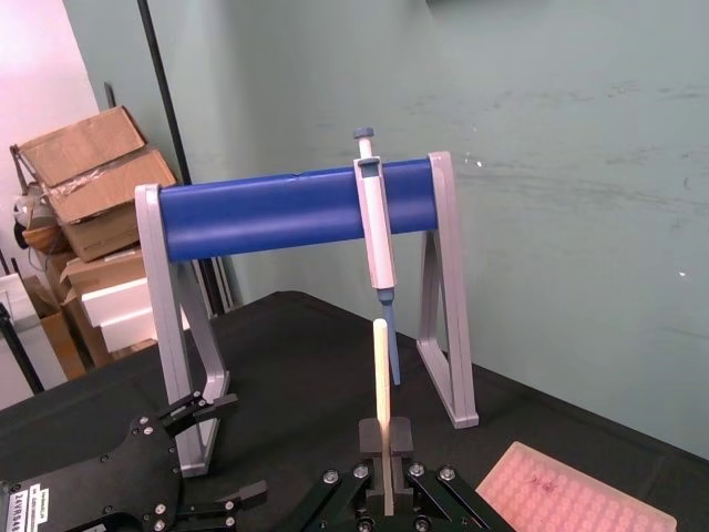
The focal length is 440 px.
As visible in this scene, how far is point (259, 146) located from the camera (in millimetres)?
1247

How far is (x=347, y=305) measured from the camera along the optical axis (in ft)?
3.97

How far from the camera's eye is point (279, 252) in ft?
4.54

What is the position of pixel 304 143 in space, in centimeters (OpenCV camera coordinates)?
(-13.8, -32.6, 109.7)

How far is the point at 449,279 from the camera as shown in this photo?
433mm

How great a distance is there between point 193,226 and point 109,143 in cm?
138.8

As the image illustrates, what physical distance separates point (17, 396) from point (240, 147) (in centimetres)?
86.6

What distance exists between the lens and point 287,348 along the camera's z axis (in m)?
0.64

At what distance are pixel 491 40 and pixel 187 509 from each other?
725mm

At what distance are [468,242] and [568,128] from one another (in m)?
0.27

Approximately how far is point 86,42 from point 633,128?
2.31 meters

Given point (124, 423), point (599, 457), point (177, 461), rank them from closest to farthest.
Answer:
point (177, 461) → point (599, 457) → point (124, 423)

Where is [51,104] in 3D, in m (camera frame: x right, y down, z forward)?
(-1.486, -0.814, 2.089)

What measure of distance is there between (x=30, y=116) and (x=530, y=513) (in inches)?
102.16

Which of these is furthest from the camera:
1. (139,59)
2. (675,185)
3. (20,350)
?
(139,59)

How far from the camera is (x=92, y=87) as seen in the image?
2152mm

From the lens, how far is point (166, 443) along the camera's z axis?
308mm

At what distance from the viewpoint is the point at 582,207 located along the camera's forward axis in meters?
0.67

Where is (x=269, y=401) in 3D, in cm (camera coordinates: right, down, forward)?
(-10.9, 15.7, 53.1)

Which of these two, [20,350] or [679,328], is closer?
[679,328]

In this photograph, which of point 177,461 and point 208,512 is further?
point 177,461

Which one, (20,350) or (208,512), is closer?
(208,512)

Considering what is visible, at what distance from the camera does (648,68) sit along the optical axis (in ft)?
1.80
